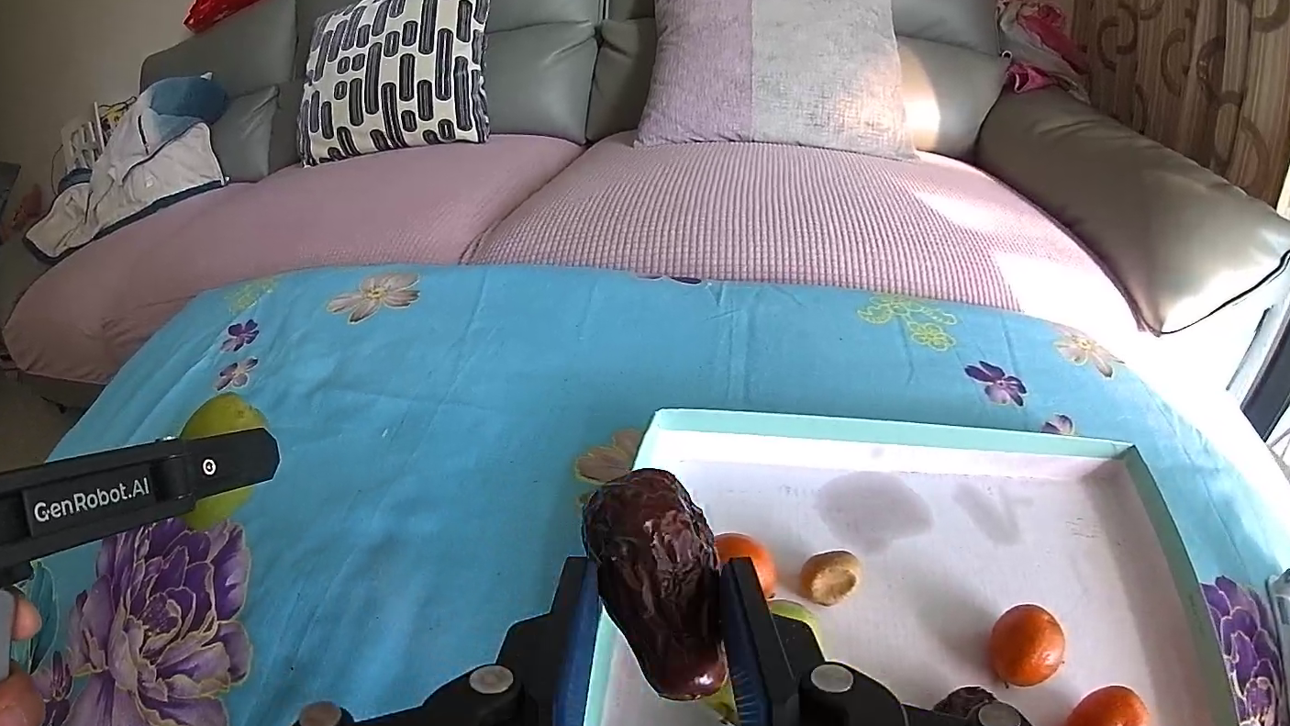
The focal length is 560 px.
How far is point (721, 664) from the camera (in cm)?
11.8
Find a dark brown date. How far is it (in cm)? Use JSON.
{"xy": [655, 590], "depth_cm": 11.6}
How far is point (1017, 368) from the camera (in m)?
0.346
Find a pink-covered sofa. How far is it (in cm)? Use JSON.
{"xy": [748, 201], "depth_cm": 54.1}
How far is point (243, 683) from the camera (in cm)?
19.2
